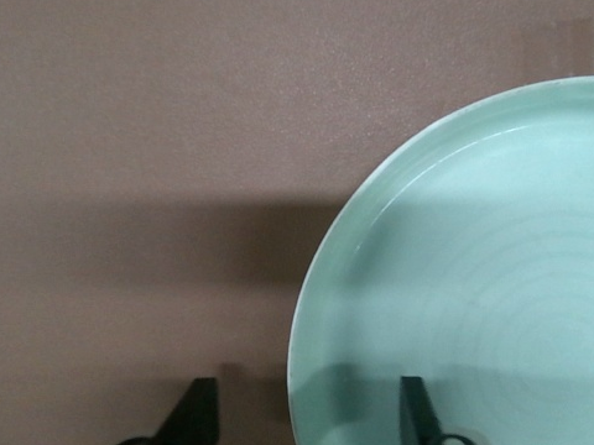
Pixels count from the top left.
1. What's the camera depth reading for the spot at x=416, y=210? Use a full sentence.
The spot at x=416, y=210 sits 15.3 cm from the camera.
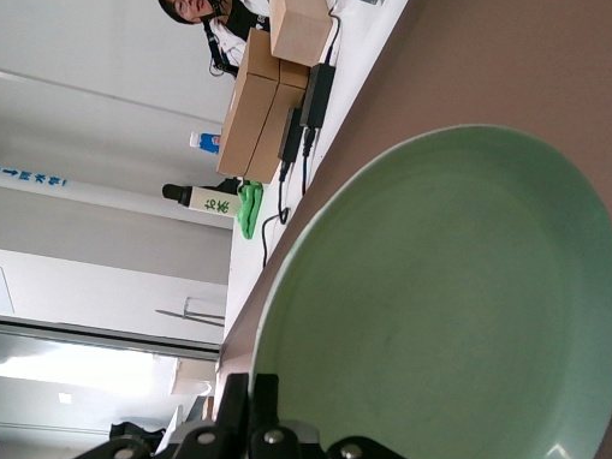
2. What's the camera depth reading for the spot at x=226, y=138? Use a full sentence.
The spot at x=226, y=138 sits 100.6 cm from the camera.
